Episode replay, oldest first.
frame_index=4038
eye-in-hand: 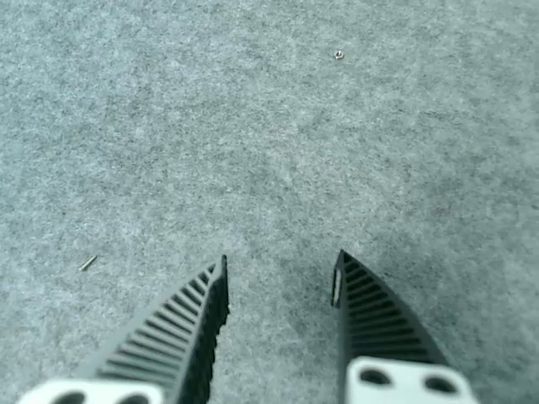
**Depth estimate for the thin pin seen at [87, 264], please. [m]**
Around 0.160 meters.

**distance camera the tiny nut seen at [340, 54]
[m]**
Looks like 0.184 meters.

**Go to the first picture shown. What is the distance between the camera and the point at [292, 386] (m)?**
I'd say 0.147 meters.

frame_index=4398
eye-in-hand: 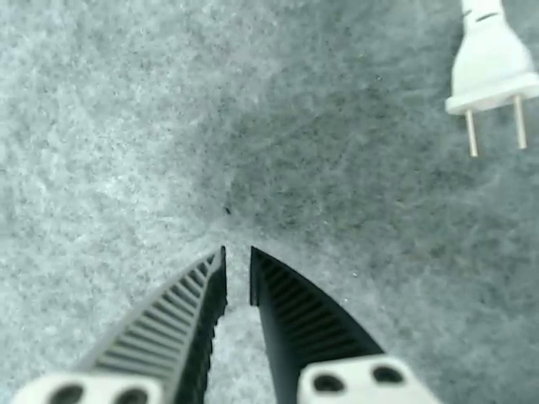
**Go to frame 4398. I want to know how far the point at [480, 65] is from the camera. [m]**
Depth: 0.103 meters.

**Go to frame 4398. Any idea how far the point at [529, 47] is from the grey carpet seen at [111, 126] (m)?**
0.124 meters or so.

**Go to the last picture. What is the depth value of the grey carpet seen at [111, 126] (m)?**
It's about 0.125 meters away.

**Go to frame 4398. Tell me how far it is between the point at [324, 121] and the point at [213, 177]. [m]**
Roughly 0.039 meters.

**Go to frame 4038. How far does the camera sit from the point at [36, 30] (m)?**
Approximately 0.189 meters.

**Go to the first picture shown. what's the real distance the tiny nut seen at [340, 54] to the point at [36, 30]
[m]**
Somewhere around 0.149 meters.

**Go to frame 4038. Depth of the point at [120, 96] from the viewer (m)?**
0.179 meters from the camera.

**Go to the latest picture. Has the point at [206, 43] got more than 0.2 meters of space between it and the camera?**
No

